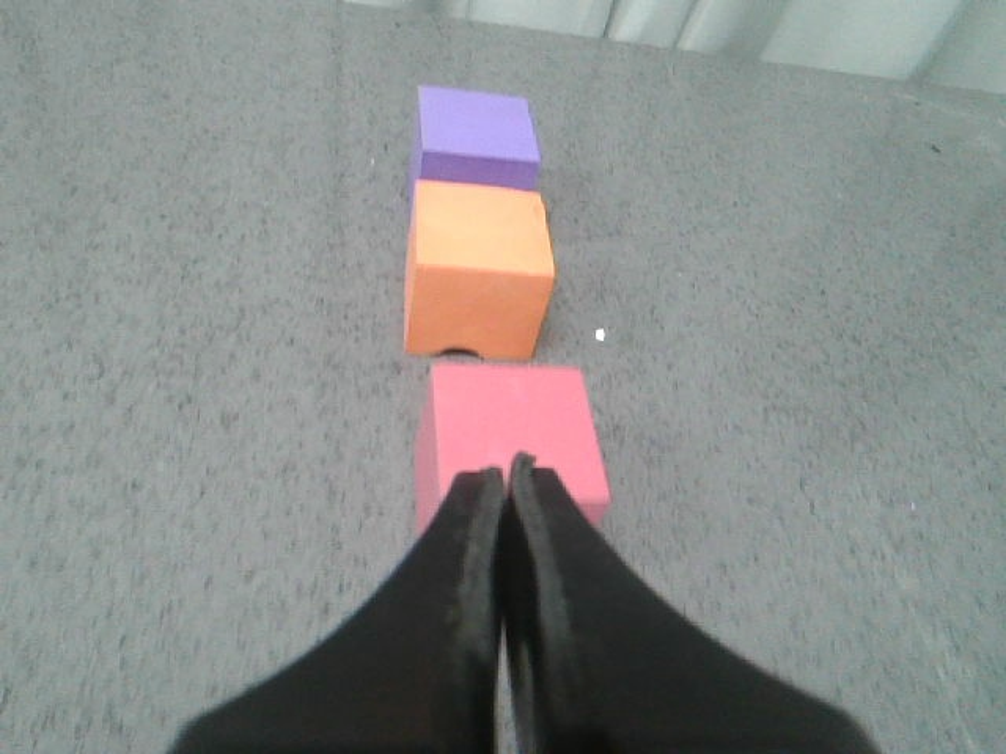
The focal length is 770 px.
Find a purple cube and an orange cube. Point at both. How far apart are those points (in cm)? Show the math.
Purple cube: pixel (473, 134), depth ≈ 39.7 cm
Orange cube: pixel (480, 270), depth ≈ 33.1 cm
Gap in the image plane ≈ 7.7 cm
Depth gap = 39.7 − 33.1 = 6.6 cm
Straight-line distance = √(gap in the image plane² + depth gap²) = √(7.7² + 6.6²) = 10.1 cm
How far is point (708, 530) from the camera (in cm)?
33.3
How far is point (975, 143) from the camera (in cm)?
62.2
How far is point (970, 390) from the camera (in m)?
0.423
